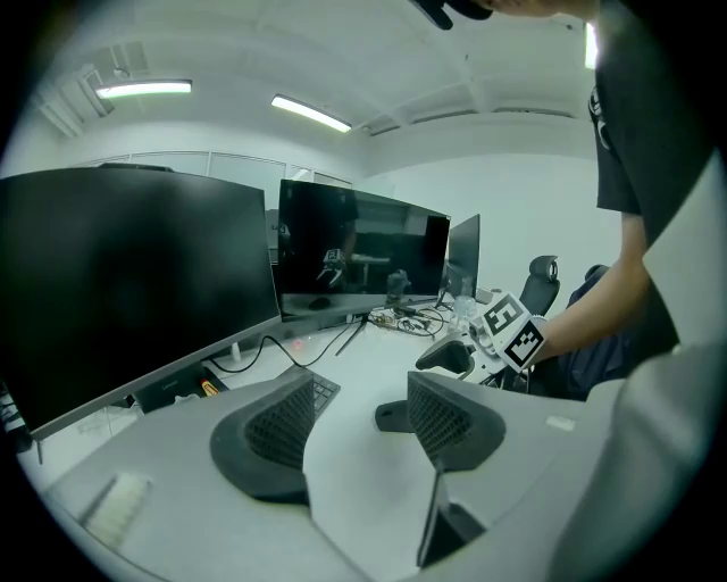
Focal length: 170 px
Say the depth of pixel (492, 327). Round it. Write numbers in words. twenty centimetres
Need depth of pixel (250, 260) from the camera. Round it. Write numbers in words. thirty-two centimetres
Report the depth value at pixel (262, 149). Round it. Write numbers in words. one hundred ninety-nine centimetres
Can you tell me whether pixel (409, 214) or pixel (277, 435) is closer to the camera? pixel (277, 435)
please estimate depth for pixel (444, 163)
Round it. Write numbers in words. two hundred thirty-two centimetres
Need depth of pixel (485, 229) from the camera. Round it. Write numbers in words. two hundred thirteen centimetres
